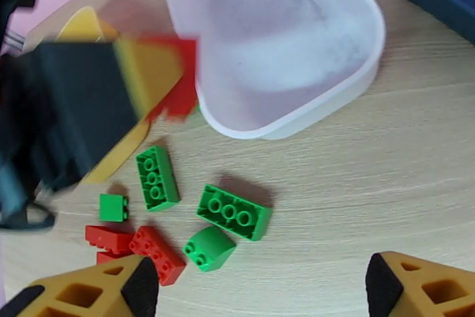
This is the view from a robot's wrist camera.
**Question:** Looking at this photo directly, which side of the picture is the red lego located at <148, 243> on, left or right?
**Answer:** left

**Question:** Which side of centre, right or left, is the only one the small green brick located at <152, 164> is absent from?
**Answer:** right

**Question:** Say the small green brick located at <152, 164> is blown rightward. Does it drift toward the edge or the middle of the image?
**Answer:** the middle

